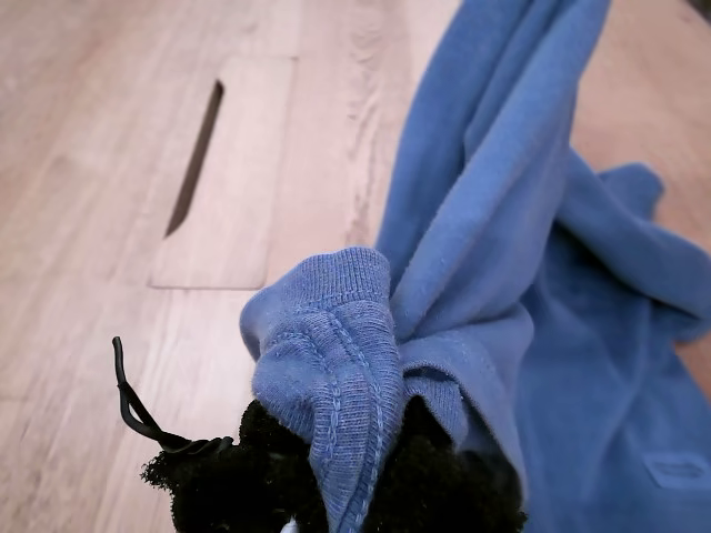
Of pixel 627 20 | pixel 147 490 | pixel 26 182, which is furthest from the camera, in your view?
pixel 627 20

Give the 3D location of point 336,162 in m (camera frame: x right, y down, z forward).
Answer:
(-0.020, -0.094, 0.356)

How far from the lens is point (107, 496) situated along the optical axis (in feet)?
0.724

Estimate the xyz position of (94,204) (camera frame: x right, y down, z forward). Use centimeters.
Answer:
(-22.6, -5.1, 33.2)

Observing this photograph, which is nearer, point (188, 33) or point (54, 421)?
point (54, 421)

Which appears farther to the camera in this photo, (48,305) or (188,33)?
(188,33)

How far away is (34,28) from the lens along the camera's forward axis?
0.489 m

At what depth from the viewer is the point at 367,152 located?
1.190 ft

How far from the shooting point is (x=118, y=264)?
0.300 metres

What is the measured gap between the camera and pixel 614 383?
0.227 metres

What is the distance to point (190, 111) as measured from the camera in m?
0.395

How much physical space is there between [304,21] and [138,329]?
415 mm

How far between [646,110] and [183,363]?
20.19 inches

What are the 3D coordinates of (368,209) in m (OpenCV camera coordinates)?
(0.009, -0.047, 0.327)

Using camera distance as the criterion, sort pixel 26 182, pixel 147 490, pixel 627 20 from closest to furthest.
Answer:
pixel 147 490 → pixel 26 182 → pixel 627 20

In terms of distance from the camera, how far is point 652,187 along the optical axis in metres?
0.332

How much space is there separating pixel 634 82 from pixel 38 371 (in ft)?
2.052

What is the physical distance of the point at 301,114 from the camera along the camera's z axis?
0.390m

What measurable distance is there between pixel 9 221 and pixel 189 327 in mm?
198

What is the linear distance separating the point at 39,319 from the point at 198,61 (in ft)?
1.047

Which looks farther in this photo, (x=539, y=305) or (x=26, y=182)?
(x=26, y=182)

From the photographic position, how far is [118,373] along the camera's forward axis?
0.252 metres

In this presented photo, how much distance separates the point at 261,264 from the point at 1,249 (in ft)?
0.696
